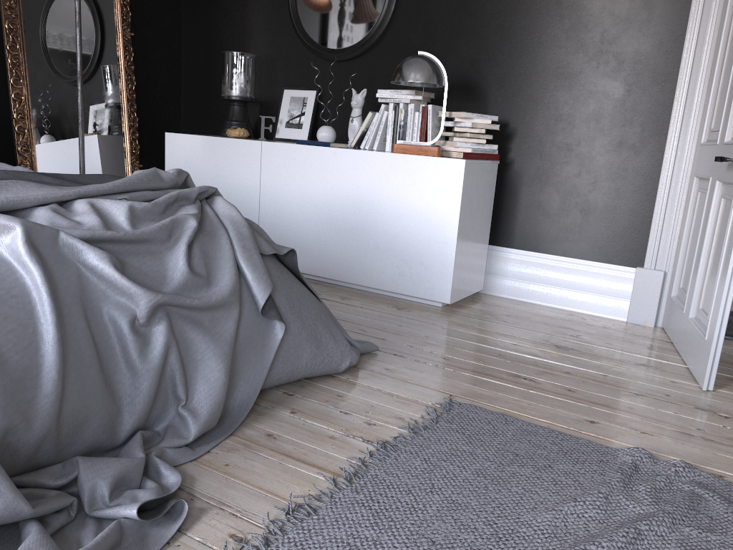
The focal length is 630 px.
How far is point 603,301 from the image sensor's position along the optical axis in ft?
12.8

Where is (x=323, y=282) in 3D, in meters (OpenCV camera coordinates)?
(-0.28, -0.03, 4.24)

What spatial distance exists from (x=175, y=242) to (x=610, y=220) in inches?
107

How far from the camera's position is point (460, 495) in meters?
1.79

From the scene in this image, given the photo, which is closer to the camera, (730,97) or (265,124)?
(730,97)

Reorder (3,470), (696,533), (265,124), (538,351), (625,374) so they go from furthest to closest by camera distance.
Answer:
(265,124)
(538,351)
(625,374)
(696,533)
(3,470)

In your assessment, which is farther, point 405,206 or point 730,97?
point 405,206

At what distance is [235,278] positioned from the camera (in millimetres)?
2187

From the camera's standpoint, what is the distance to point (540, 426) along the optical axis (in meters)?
2.28

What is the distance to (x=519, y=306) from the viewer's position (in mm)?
4017

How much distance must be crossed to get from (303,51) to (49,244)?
3.43 metres

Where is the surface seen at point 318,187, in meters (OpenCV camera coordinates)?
(-0.31, -0.65, 4.09)

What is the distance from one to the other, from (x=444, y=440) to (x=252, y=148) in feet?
9.31

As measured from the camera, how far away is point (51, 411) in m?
1.60

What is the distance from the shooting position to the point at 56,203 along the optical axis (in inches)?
80.0

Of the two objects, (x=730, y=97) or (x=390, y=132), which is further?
(x=390, y=132)

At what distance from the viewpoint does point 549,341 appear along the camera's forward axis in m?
3.31

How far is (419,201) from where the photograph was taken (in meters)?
3.74

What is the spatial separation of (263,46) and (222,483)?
13.1ft

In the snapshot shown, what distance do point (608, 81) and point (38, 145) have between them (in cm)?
369

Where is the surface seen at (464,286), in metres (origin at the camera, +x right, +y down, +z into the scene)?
(0.60, -0.01, 3.90)

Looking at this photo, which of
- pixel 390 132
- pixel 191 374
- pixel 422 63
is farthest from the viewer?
pixel 390 132

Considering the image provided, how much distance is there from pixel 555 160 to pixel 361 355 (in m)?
1.93
